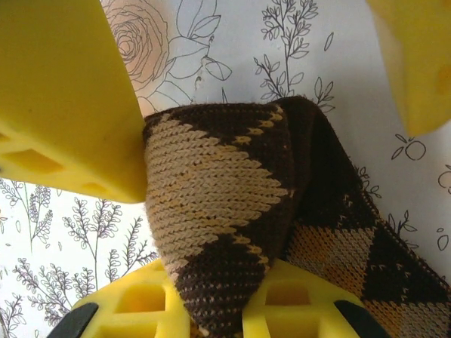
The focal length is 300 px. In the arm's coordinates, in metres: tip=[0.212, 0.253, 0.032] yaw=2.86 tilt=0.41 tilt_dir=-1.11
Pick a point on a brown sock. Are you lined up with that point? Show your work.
Brown sock: pixel (217, 195)
Spot straight below the gripper: (231, 239)
Error right in the picture ~ 0.009 m, after correcting for the viewing angle (in raw pixels, the point is left of the landing spot)
Error up in the picture ~ 0.032 m
Picture right, in the arm's axes = (cos(yaw), sin(yaw)) = (cos(2.86), sin(2.86)) = (-0.961, 0.278)
Picture up, in the arm's axes = (-sin(yaw), cos(yaw)) = (-0.278, -0.961)
Move = error right * picture right + error up * picture up = 0.009 * (-0.961, 0.278) + 0.032 * (-0.278, -0.961) = (-0.018, -0.028) m
New position = tip + move = (0.212, 0.253) + (-0.018, -0.028) = (0.194, 0.225) m
Distance to move = sqrt((-0.018)**2 + (-0.028)**2) = 0.033 m
Lined up (within 0.02 m)? 0.033 >= 0.02, so no
